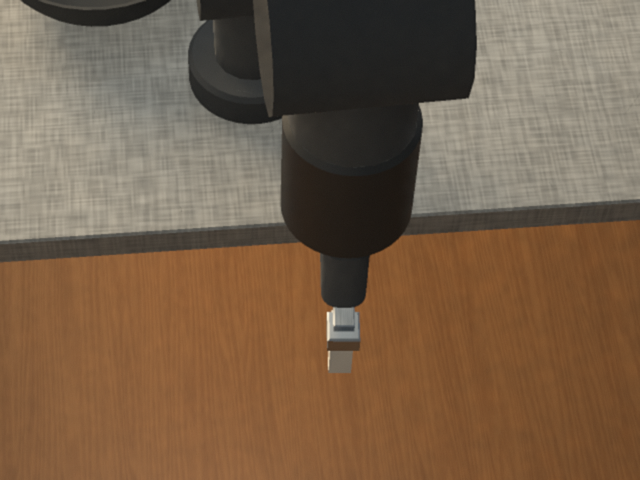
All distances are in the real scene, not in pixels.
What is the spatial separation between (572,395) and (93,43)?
0.902 metres

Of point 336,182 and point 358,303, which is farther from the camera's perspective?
point 358,303

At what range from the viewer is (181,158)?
1410 millimetres

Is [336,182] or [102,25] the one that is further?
[102,25]

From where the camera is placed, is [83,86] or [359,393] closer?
[83,86]

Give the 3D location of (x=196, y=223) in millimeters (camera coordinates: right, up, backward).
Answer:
(-100, 13, -1373)

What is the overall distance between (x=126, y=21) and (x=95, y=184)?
0.152m

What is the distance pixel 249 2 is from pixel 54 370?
916 millimetres

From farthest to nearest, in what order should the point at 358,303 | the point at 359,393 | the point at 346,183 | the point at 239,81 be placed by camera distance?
the point at 359,393, the point at 239,81, the point at 358,303, the point at 346,183

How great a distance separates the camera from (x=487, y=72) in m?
1.473

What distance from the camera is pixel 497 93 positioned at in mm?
1460

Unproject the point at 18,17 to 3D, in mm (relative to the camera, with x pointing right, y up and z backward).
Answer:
(-266, 196, -1493)

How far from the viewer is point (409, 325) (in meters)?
2.173

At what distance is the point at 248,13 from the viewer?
1336 mm

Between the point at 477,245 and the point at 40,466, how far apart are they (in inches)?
25.26

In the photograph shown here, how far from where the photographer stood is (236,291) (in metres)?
2.195

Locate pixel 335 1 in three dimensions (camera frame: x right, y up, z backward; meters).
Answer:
(0.007, 0.102, -0.724)

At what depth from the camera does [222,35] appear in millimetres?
1384

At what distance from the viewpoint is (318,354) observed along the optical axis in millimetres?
2145

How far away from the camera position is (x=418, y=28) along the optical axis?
72.9 cm

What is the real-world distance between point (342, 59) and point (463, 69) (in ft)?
0.180

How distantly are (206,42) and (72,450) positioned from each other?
0.780m

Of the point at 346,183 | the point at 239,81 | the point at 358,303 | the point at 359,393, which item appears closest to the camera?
the point at 346,183
